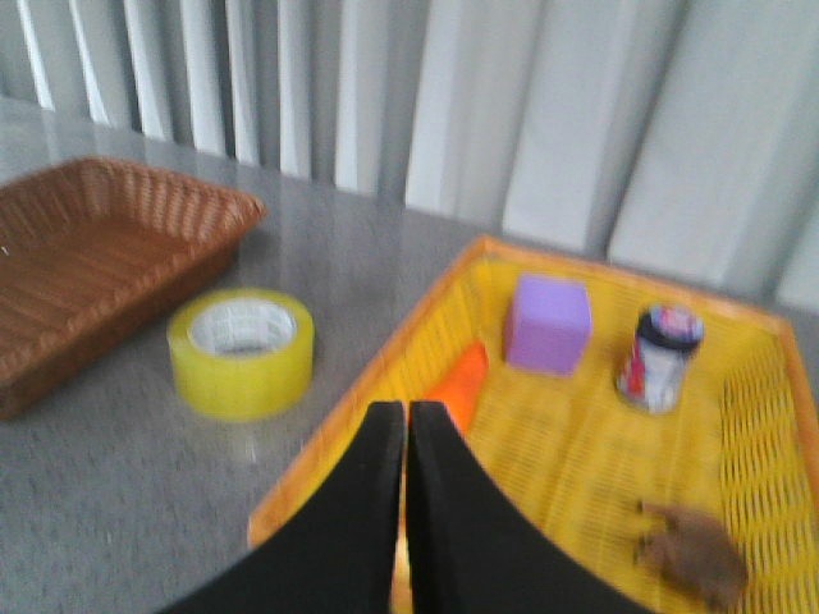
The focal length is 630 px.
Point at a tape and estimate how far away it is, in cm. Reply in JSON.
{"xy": [239, 344], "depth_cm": 52.8}
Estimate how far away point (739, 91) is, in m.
0.60
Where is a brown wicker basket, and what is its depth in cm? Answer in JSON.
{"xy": [109, 242], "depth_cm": 63.6}
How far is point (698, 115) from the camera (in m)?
0.63
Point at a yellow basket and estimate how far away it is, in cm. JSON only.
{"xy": [567, 448], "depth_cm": 47.5}
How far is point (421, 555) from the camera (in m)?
0.08
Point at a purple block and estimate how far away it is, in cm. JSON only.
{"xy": [547, 331], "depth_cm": 50.9}
